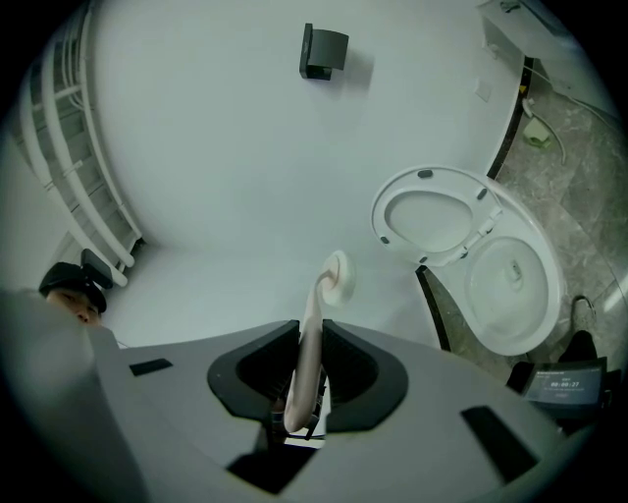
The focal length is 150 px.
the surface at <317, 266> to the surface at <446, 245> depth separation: 66.9 cm
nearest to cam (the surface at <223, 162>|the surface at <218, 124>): The surface at <218, 124>
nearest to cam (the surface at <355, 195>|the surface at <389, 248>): The surface at <389, 248>
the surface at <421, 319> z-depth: 84.7 cm
